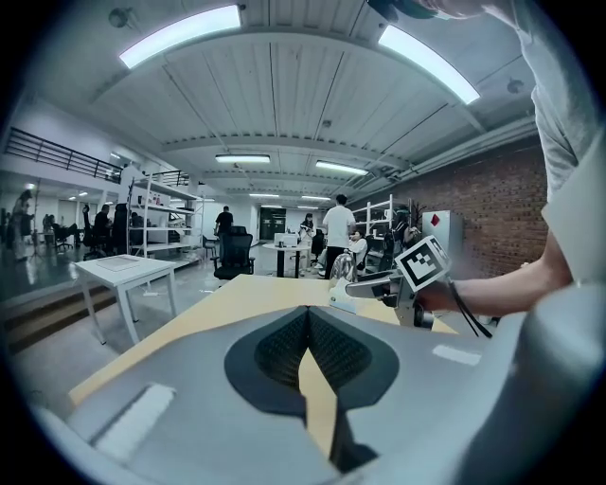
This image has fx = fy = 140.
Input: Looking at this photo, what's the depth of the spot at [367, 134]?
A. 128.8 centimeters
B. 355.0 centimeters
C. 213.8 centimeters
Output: C
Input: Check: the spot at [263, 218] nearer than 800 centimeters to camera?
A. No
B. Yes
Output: B
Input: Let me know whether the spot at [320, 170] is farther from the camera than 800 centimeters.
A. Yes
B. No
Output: B
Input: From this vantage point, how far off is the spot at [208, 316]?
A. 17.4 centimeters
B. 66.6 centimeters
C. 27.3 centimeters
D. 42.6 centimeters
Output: D
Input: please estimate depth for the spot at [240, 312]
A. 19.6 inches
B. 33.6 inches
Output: A
